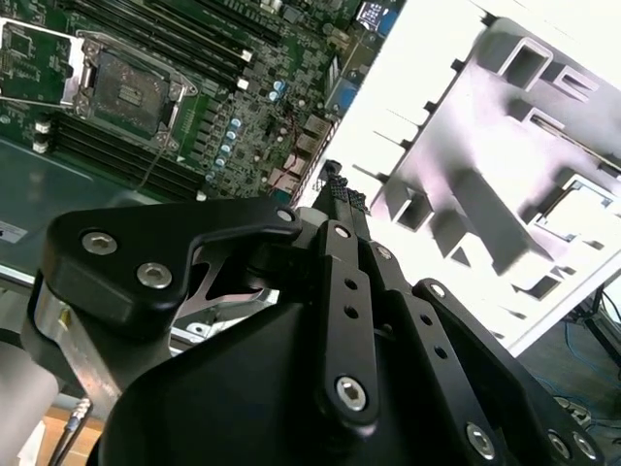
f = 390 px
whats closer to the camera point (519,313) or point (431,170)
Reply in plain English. The closer one is point (431,170).
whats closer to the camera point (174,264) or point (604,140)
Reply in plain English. The closer one is point (174,264).
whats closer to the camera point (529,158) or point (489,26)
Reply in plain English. The closer one is point (489,26).
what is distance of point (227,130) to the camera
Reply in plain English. Its depth is about 0.343 m.
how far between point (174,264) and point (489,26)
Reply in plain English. Straight line: 0.338 m.
